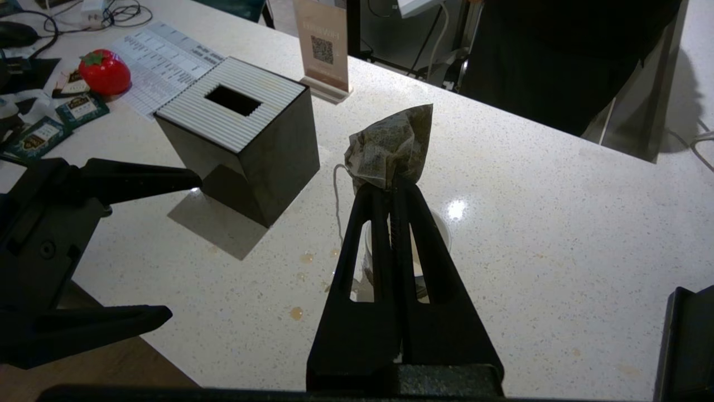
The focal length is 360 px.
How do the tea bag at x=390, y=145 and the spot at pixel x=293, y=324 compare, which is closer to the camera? The tea bag at x=390, y=145, by the look of it.
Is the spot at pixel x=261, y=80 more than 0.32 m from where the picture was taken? Yep.
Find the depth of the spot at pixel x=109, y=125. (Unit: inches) The camera is 24.8 in from the spot at pixel x=109, y=125.
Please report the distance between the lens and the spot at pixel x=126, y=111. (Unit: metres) The camera is 0.649 m from the spot at pixel x=126, y=111.
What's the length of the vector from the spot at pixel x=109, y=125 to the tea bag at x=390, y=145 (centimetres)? Looks like 67.5 cm.
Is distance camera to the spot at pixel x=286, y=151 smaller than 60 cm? Yep.
